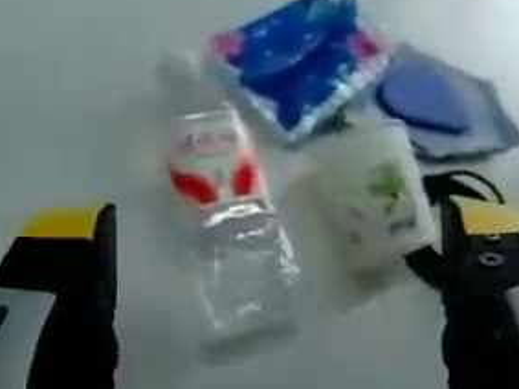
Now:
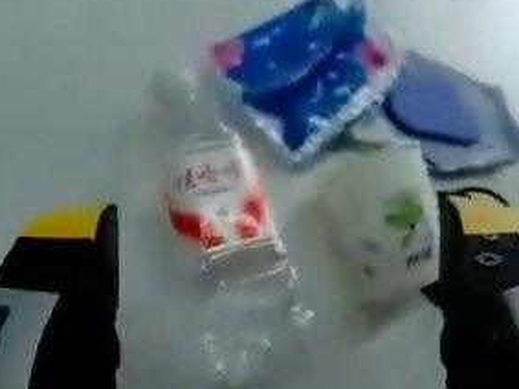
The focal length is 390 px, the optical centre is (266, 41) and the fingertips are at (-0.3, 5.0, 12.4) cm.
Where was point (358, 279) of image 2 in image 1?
[347, 249]
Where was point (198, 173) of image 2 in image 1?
[197, 138]
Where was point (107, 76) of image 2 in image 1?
[115, 61]
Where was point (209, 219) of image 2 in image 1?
[207, 178]
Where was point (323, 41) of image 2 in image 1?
[317, 32]
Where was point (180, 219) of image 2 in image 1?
[181, 178]
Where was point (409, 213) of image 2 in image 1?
[391, 183]
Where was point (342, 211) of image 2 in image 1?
[332, 188]
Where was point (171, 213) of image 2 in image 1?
[172, 174]
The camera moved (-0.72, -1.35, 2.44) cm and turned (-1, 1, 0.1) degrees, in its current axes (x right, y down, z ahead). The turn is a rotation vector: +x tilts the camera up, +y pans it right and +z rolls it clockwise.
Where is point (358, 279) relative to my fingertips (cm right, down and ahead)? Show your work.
In image 1: (347, 249)
Lens distortion: too large to triangulate
Estimated depth ~ 18.7 cm
Right of the camera ~ 5.2 cm
Down from the camera ~ 13.5 cm
From the fingertips = (right, down, depth) - fingertips = (5.2, 13.5, 18.7) - (-0.3, 5.0, 12.4) = (5.5, 8.5, 6.3) cm
Between the fingers? no
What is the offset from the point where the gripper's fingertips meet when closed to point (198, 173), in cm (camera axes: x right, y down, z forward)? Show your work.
In image 1: (197, 138)
Lens distortion: small
With the camera's turn undone = (197, 138) rotated by (1, -1, -0.1) degrees = (190, 131)
Parallax in y = 131 - 173 = -42 px
Pixels from centre = 131 - 41 = 90 px
Depth = (focal length * move down - pixels from centre * move ahead) / parallax = (390 * (-1.35) - 90 * 2.44) / (-42) = (-526.5 - 219.6) / (-42) = -746.1 / (-42) = 17.8 cm
Right of the camera ~ -3.3 cm
Down from the camera ~ 6.3 cm
From the fingertips = (right, down, depth) - fingertips = (-3.3, 6.3, 17.8) - (-0.3, 5.0, 12.4) = (-3.0, 1.3, 5.4) cm
Between the fingers? no
